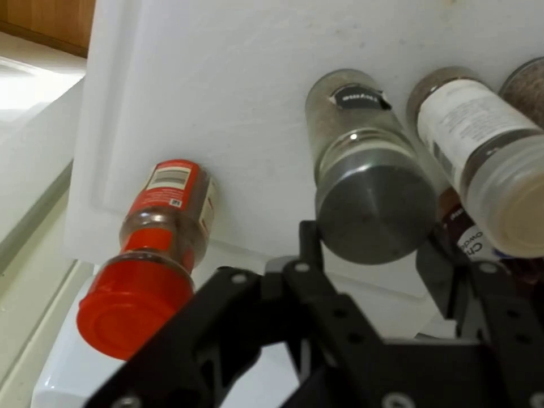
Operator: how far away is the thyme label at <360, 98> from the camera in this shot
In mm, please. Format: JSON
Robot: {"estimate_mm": 186}
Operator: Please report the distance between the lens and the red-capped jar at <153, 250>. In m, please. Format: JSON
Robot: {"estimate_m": 0.186}
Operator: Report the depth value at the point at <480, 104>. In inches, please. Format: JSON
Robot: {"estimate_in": 7.1}
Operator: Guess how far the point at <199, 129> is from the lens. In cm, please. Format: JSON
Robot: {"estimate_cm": 24.2}
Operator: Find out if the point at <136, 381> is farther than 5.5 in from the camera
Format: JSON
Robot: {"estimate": false}
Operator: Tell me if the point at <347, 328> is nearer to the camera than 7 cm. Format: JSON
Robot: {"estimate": false}
